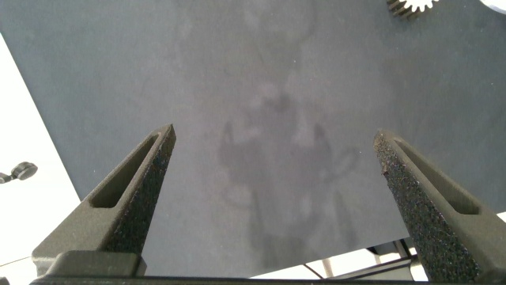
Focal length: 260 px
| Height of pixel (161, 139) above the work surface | 0.20m |
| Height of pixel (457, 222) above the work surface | 0.23m |
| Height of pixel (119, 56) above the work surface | 0.00m |
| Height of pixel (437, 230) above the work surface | 0.23m |
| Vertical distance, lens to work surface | 0.31m |
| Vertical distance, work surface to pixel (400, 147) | 0.20m |
